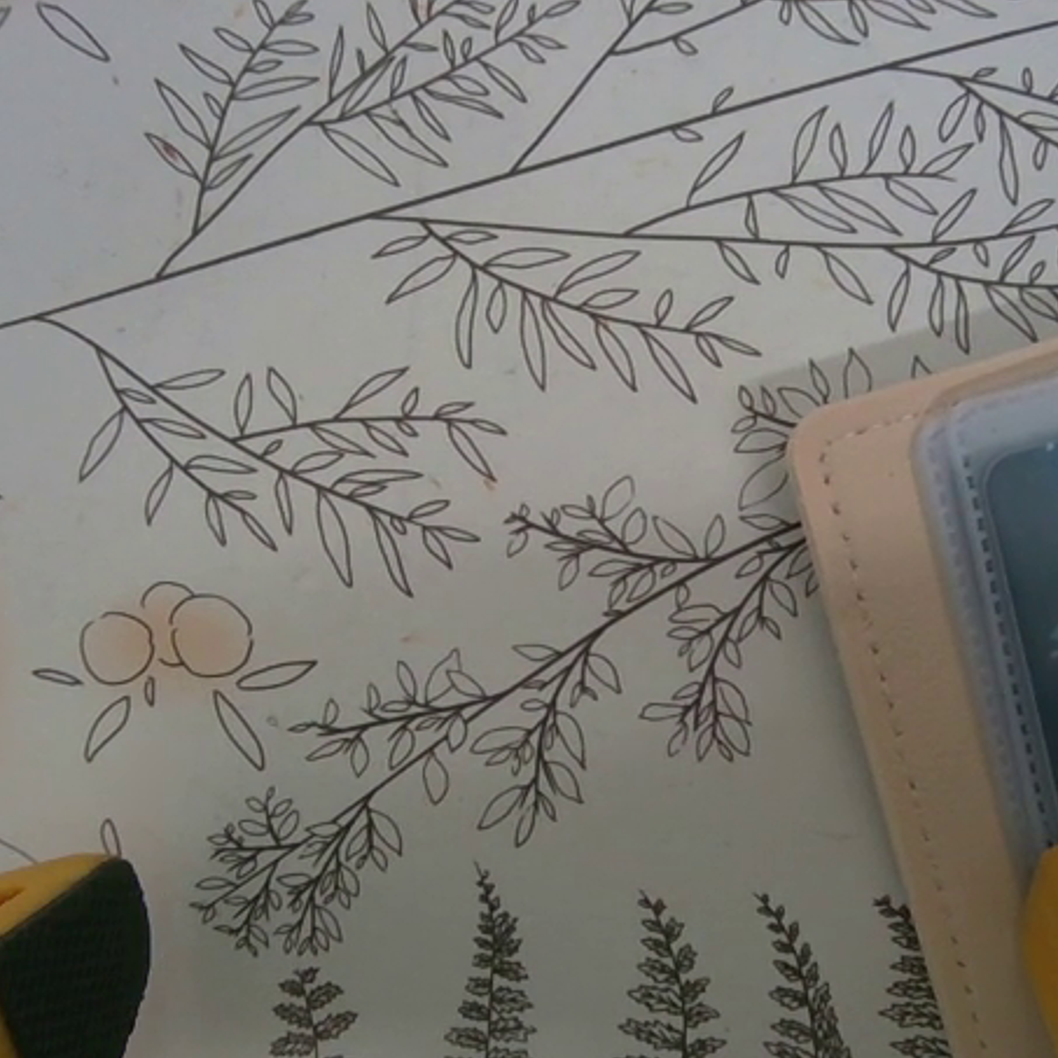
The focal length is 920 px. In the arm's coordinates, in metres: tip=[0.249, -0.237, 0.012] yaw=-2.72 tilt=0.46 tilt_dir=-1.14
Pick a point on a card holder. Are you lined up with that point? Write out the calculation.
Card holder: pixel (893, 465)
Where the gripper would land: (583, 874)
Gap right in the picture ≈ 0.032 m
Gap up in the picture ≈ 0.043 m
Picture right, in the arm's axes = (cos(yaw), sin(yaw)) = (cos(-2.72), sin(-2.72)) = (-0.912, -0.409)
Picture up, in the arm's axes = (-sin(yaw), cos(yaw)) = (0.409, -0.912)
Move = gap right · picture right + gap up · picture up = 0.032 · (-0.912, -0.409) + 0.043 · (0.409, -0.912) = (-0.012, -0.052) m
Target = tip + move = (0.249, -0.237) + (-0.012, -0.052) = (0.237, -0.289) m
Length of the move = √((-0.012)² + (-0.052)²) = 0.053 m
Lined up (within 0.02 m)? 0.053 ≥ 0.02, so no
